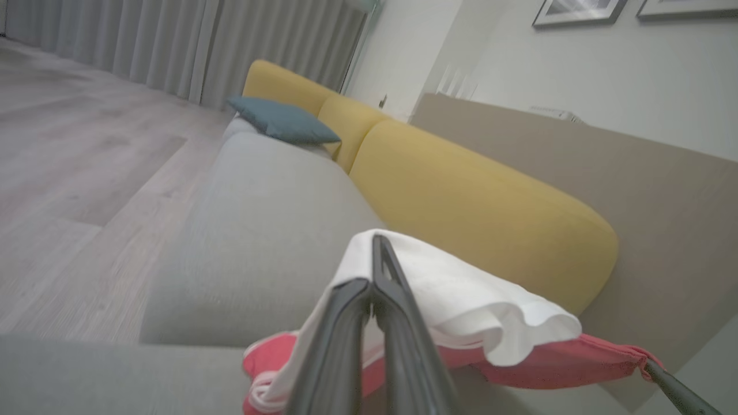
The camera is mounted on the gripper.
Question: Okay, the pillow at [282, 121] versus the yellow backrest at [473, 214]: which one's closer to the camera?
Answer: The yellow backrest is nearer the lens.

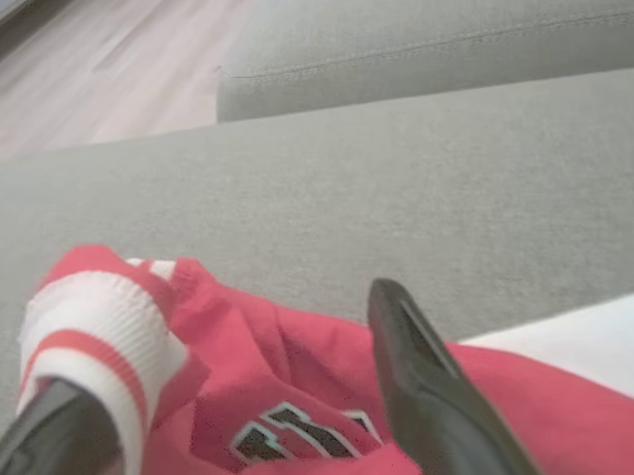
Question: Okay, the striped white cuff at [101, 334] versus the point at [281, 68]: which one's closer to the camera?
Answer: The striped white cuff at [101, 334] is nearer the lens.

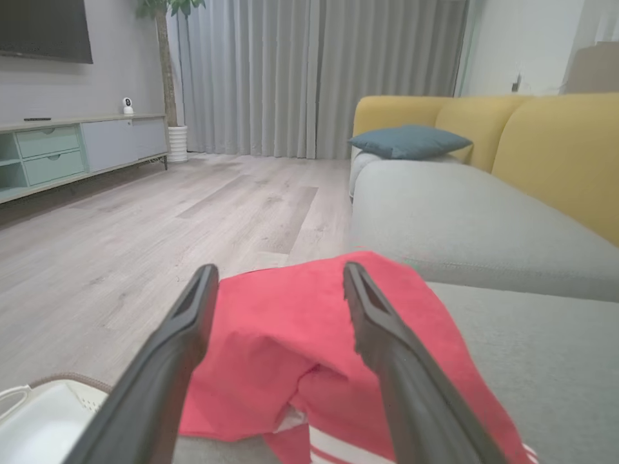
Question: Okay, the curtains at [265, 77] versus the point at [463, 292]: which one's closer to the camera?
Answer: The point at [463, 292] is nearer the lens.

